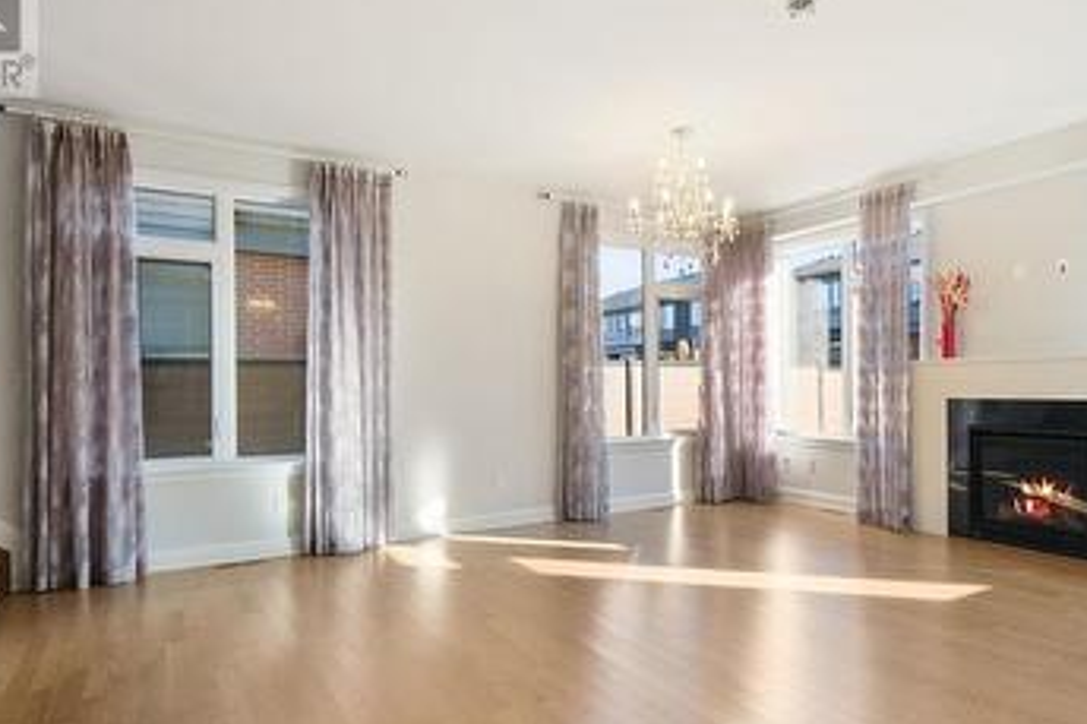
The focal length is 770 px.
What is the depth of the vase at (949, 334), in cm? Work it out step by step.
Endpoints: (950, 310), (949, 358)
Actual span: about 38.4 cm
Span in pixels = sqrt((950 - 949)^2 + (358 - 310)^2) = 48 px
Depth = focal length * actual span / span in pixels = 770 * 38.4 / 48 = 616.0 cm
